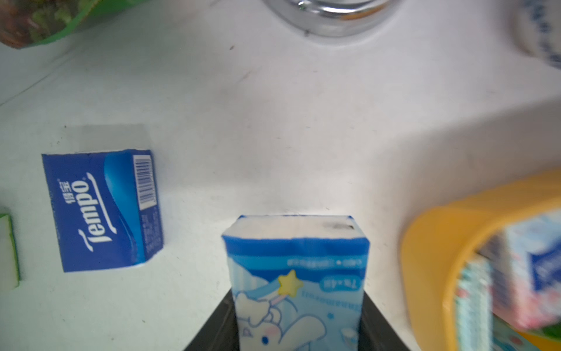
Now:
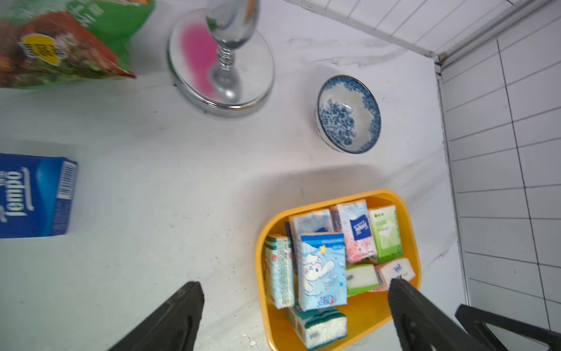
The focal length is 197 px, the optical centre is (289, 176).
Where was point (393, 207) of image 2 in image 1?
out of view
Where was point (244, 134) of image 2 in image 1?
[374, 65]
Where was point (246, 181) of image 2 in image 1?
[380, 150]
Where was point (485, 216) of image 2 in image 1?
out of view
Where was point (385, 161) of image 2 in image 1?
out of view
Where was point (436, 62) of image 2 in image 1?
out of view
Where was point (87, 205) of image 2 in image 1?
[175, 208]
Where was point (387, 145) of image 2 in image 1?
out of view
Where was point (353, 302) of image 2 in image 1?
out of view
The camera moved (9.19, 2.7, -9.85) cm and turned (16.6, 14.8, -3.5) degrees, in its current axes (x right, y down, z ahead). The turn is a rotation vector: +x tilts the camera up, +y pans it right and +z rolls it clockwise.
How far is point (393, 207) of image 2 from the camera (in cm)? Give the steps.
Same point in image 1: out of view, so can't triangulate
Depth by eye: about 29.5 cm
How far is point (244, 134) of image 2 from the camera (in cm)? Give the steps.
Same point in image 1: (374, 65)
Lens distortion: small, but non-square pixels can throw off triangulation
Depth by eye: about 28.7 cm
